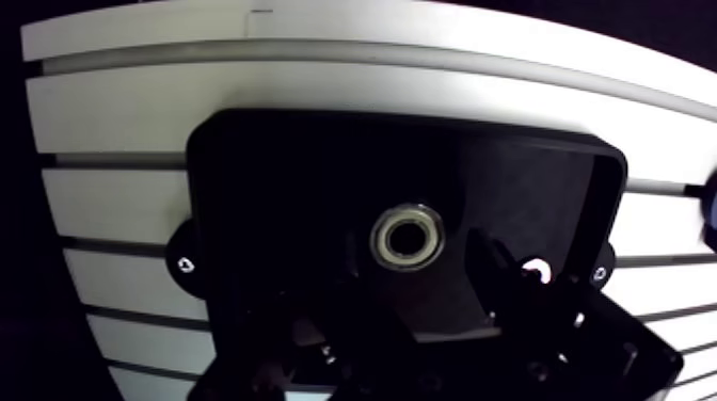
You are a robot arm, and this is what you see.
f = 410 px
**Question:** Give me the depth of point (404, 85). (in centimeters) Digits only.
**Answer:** 16.5

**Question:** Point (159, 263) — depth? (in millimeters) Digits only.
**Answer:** 203

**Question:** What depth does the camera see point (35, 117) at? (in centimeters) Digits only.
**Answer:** 16.6

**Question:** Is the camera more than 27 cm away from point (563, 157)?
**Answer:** no

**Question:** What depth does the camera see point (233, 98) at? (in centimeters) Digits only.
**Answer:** 16.7

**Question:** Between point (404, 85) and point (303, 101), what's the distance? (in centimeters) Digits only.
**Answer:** 4.3

